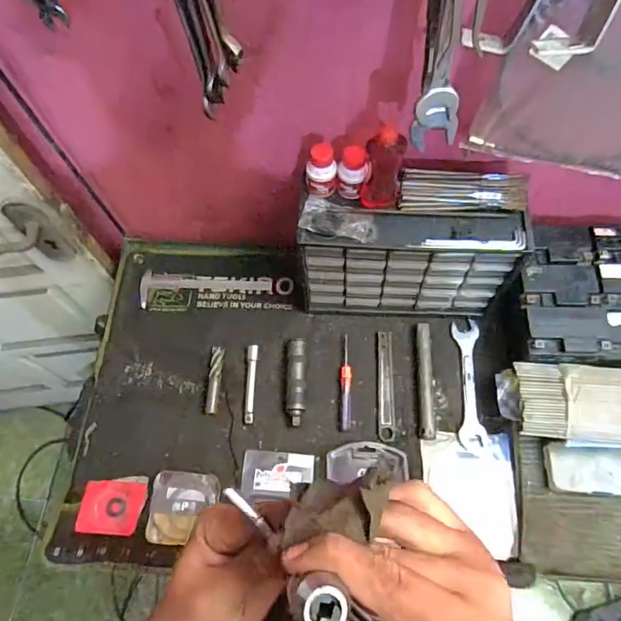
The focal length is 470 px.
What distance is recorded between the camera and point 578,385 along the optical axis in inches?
25.42

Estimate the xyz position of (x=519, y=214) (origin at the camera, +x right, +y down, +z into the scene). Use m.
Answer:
(0.269, -0.123, 0.609)

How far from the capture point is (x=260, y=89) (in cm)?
58.2

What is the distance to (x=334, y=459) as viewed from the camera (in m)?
0.691

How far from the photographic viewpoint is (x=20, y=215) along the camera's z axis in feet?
2.245

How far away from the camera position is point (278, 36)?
0.514m

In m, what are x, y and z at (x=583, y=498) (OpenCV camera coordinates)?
(0.375, 0.258, 0.652)

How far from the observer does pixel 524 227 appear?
59.5 cm

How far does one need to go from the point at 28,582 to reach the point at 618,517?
1.447 metres

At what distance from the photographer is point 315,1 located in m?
0.478

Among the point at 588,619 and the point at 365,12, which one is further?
the point at 588,619

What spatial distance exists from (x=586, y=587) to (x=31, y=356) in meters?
1.558

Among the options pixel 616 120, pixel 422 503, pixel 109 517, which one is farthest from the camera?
pixel 109 517

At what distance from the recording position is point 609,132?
49.2cm

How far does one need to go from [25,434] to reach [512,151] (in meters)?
1.507

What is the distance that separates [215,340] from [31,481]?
1.004 meters

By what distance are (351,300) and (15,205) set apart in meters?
0.509

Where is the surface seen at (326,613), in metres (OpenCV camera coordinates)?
(0.006, 0.124, 0.195)

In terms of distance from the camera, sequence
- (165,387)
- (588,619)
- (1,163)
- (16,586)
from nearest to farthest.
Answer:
(1,163)
(165,387)
(588,619)
(16,586)

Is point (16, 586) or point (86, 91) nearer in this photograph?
point (86, 91)

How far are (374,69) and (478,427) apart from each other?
1.672ft

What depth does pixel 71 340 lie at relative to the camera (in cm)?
119.4

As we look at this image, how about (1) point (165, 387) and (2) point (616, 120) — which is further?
(1) point (165, 387)
